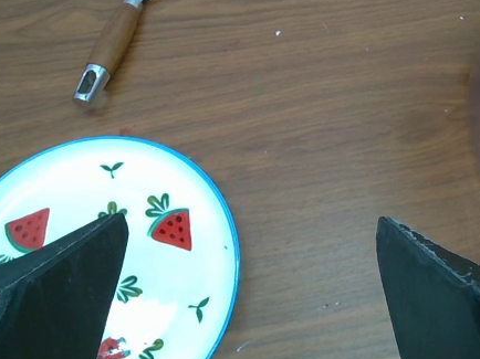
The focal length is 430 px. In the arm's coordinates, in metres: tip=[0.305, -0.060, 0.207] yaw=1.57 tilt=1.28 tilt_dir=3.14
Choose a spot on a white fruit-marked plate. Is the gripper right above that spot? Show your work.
White fruit-marked plate: at (179, 280)
Going straight down, the gripper lands at: (256, 298)
Gap right in the image ≈ -0.054 m
Gap up in the image ≈ 0.010 m
Image right, in the arm's axes = (cos(yaw), sin(yaw)) = (cos(1.57), sin(1.57)) = (0.001, 1.000)
Image up, in the arm's axes = (-sin(yaw), cos(yaw)) = (-1.000, 0.001)
Move = gap right · image right + gap up · image up = -0.054 · (0.001, 1.000) + 0.010 · (-1.000, 0.001) = (-0.010, -0.054) m
Target = tip + move = (0.305, -0.060) + (-0.010, -0.054) = (0.295, -0.114) m
Length of the move = √((-0.010)² + (-0.054)²) = 0.055 m
Lined up (within 0.02 m)? 0.055 ≥ 0.02, so no
